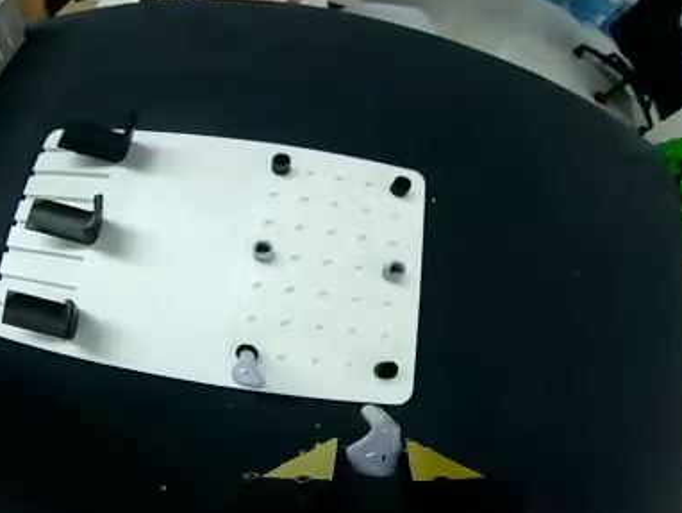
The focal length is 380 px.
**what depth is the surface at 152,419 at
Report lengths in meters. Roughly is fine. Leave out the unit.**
0.19

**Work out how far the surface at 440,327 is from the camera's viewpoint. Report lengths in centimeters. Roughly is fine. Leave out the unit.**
24

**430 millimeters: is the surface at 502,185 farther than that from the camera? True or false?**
false

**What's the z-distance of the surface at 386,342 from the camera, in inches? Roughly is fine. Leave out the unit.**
9

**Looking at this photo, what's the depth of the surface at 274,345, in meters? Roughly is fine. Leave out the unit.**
0.21

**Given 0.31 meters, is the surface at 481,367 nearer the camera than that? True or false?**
true

